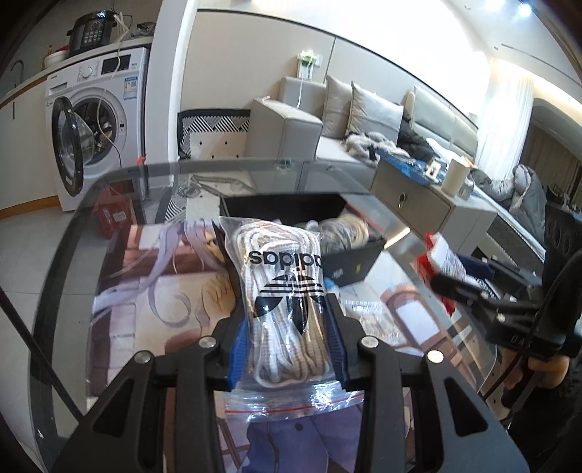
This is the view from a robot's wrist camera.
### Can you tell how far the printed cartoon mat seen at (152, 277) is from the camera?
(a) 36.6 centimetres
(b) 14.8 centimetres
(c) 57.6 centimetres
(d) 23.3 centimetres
d

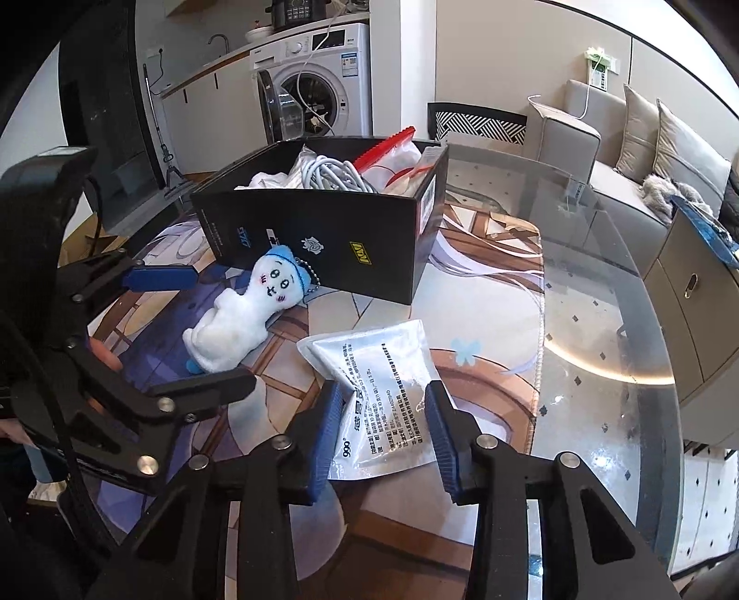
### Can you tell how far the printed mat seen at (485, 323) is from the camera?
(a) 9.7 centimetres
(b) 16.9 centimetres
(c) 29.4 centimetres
b

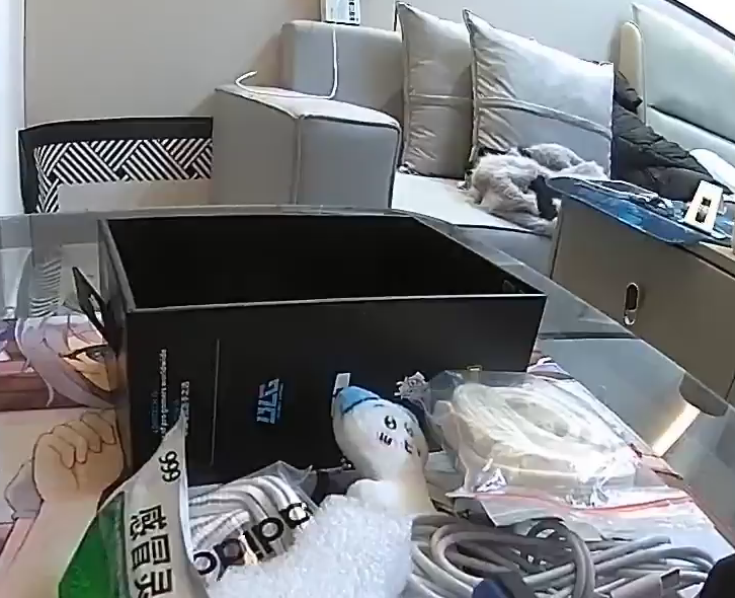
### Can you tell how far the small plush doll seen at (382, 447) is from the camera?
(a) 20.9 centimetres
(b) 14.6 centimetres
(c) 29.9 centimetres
a

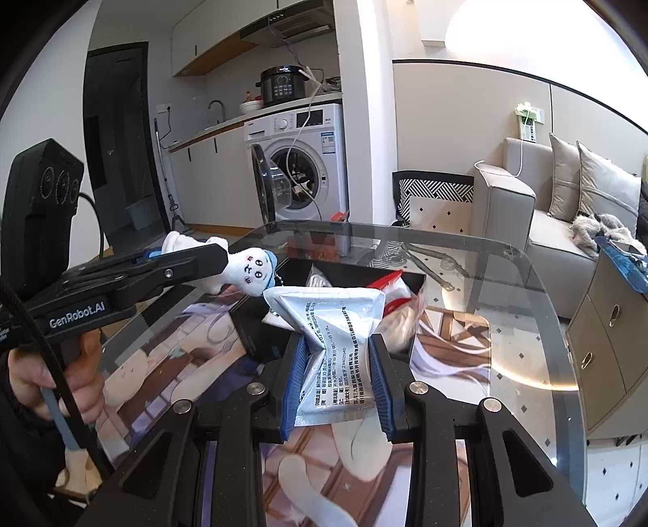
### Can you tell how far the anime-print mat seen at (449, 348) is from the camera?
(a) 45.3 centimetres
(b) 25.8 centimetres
b

